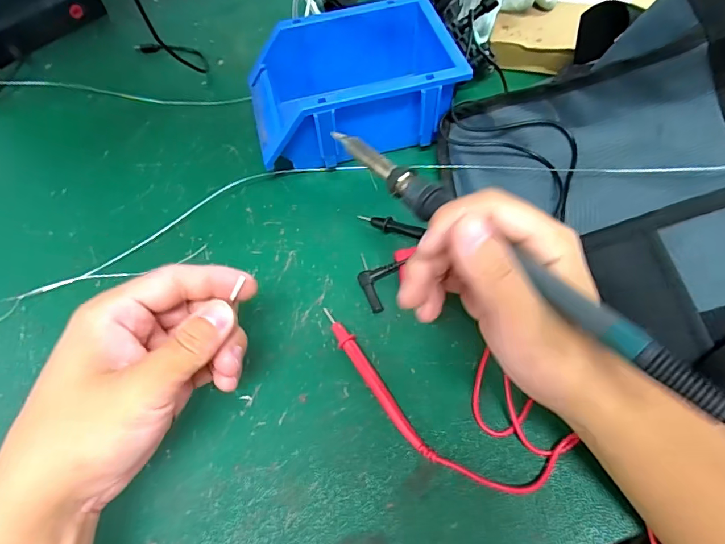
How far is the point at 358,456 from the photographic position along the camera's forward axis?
0.29 metres

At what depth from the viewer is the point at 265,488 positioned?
28.4 centimetres

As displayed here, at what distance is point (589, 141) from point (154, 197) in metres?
0.38

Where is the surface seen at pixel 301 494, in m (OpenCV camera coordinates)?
(-0.039, 0.140, 0.282)

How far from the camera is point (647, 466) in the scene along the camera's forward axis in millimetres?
236

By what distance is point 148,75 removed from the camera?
1.634ft

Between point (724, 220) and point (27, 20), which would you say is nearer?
point (724, 220)

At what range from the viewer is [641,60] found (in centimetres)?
30.7

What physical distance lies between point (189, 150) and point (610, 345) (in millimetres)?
403

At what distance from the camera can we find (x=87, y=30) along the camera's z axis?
1.836 ft

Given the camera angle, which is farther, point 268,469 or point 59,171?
point 59,171

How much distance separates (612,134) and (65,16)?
0.63 m

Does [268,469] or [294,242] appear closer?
[268,469]

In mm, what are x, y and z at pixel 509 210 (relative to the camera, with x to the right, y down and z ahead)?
(69, -29, 212)

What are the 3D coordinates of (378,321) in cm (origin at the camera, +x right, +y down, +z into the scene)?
(1.2, 3.7, 33.7)

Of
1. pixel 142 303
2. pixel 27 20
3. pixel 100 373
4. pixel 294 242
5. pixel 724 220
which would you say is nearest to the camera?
pixel 100 373

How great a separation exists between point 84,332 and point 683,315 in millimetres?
328

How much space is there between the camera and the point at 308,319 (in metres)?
0.34

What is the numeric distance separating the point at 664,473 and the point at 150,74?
22.73 inches

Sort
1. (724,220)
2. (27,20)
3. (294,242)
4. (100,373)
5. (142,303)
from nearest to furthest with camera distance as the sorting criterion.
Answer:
1. (100,373)
2. (142,303)
3. (724,220)
4. (294,242)
5. (27,20)

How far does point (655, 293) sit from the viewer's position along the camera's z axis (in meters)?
0.28

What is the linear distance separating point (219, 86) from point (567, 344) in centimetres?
44.0

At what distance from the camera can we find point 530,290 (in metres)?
0.20
